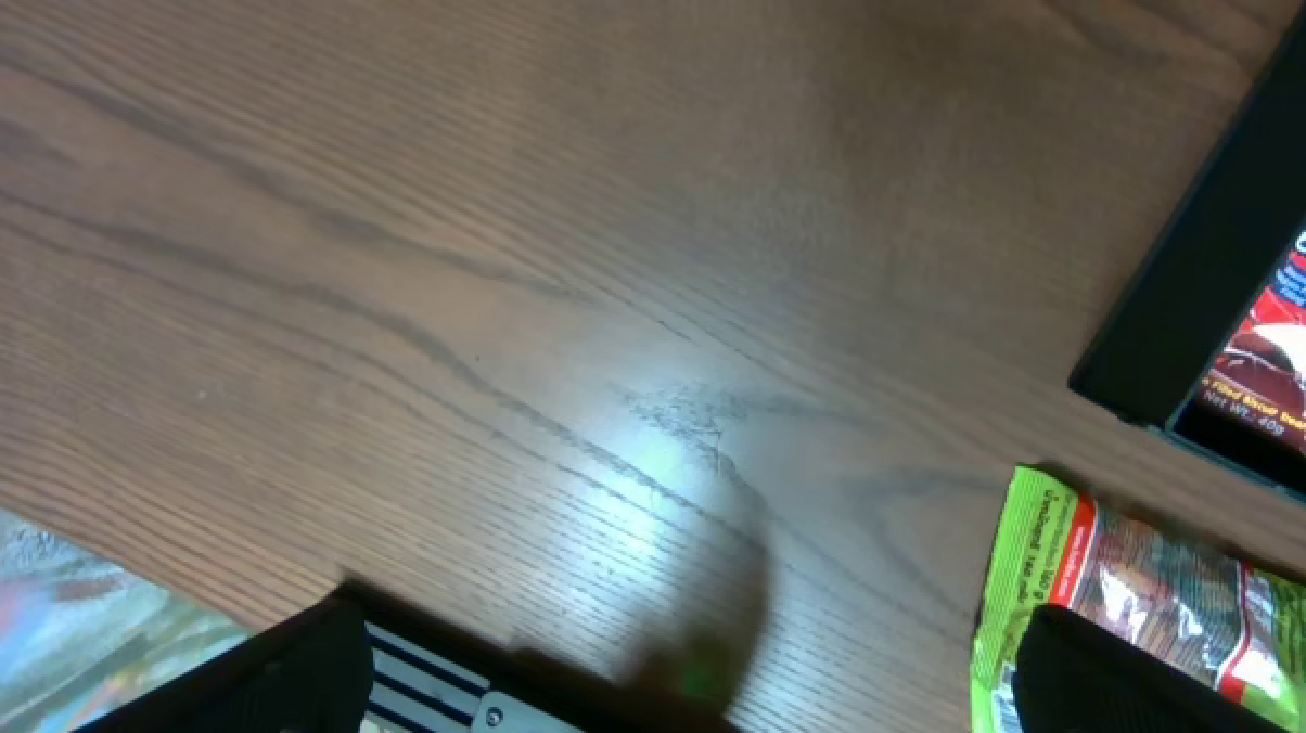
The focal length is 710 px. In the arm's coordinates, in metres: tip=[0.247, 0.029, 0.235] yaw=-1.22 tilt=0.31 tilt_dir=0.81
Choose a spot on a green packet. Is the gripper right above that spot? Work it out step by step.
Green packet: at (1268, 638)
Going straight down, the gripper lands at: (755, 369)
Offset right in the picture ≈ 0.218 m
Offset up in the picture ≈ -0.101 m
Picture right, in the arm's axes = (cos(yaw), sin(yaw)) = (cos(-1.22), sin(-1.22)) = (0.344, -0.939)
Picture up, in the arm's axes = (-sin(yaw), cos(yaw)) = (0.939, 0.344)
Move = offset right × picture right + offset up × picture up = 0.218 × (0.344, -0.939) + (-0.101) × (0.939, 0.344) = (-0.020, -0.239) m
New position = tip + move = (0.247, 0.029) + (-0.020, -0.239) = (0.227, -0.210) m
Length of the move = √((-0.020)² + (-0.239)²) = 0.240 m
Lined up (within 0.02 m)? 0.240 ≥ 0.02, so no
